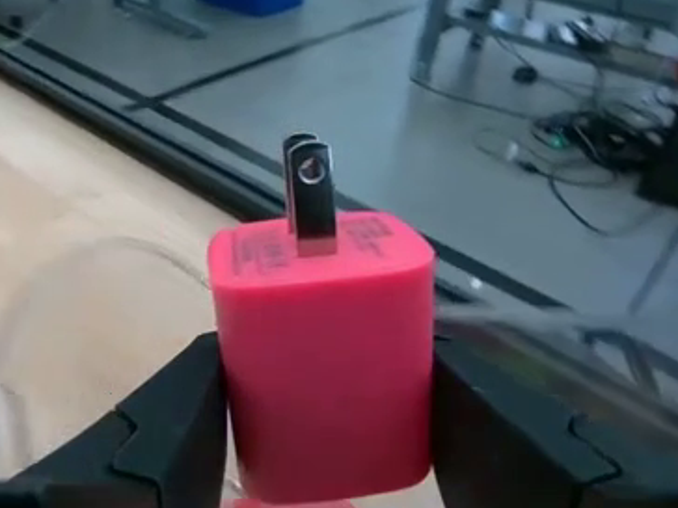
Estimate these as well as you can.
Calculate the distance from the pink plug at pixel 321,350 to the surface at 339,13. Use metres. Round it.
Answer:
3.5 metres
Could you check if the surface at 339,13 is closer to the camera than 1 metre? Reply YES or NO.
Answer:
NO
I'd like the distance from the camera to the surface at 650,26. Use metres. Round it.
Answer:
2.3 metres
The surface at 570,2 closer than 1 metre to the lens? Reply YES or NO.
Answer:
NO
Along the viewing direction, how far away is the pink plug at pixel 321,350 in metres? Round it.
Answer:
0.1 metres
